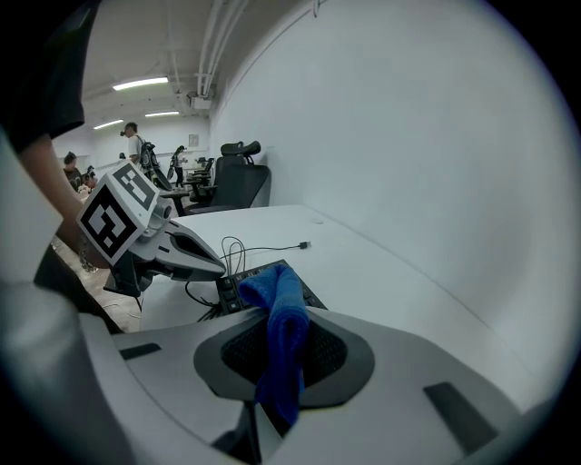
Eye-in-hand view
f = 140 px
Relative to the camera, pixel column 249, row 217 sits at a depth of 480 millimeters.
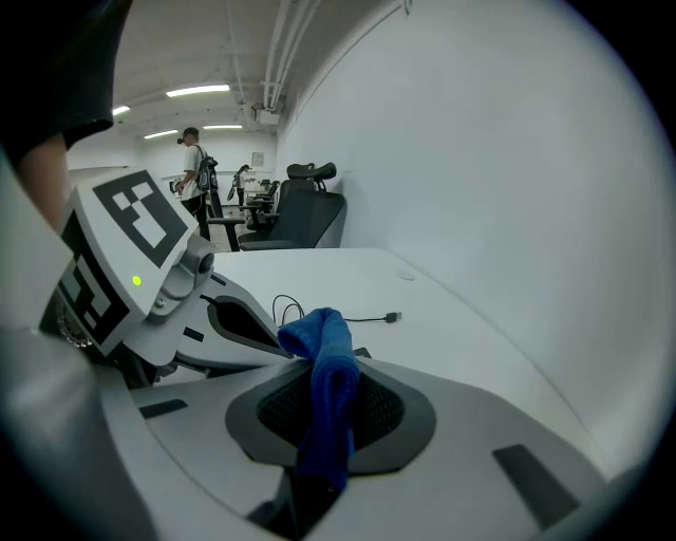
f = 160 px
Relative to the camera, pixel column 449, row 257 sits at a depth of 380 millimeters.
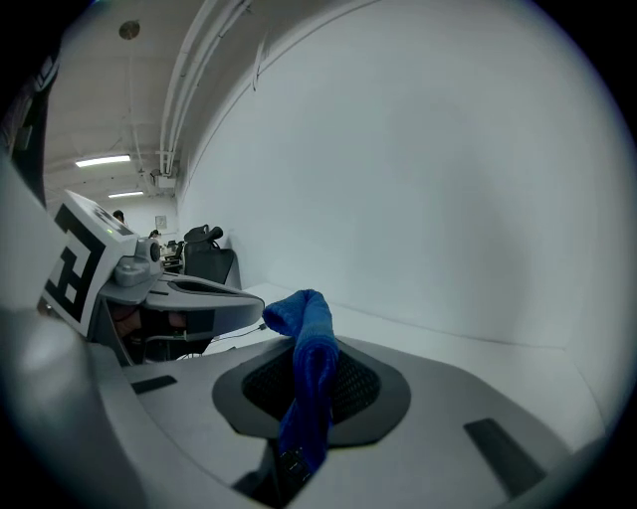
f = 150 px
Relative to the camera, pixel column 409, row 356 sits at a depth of 63 millimeters.
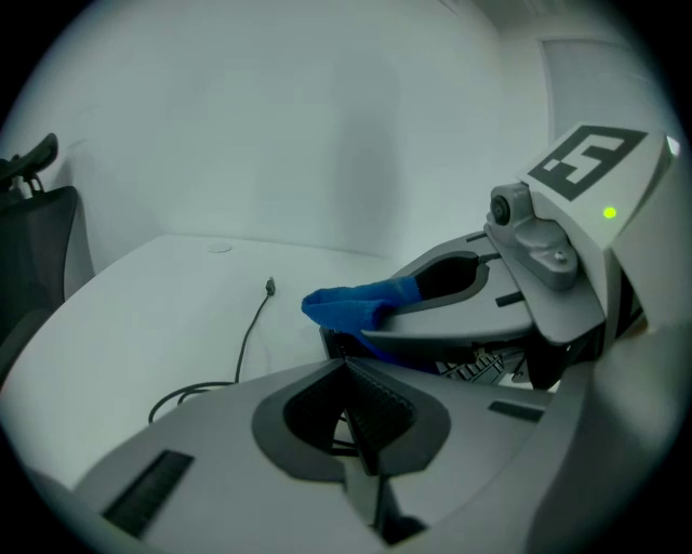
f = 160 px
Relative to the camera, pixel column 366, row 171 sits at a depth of 405 millimeters.
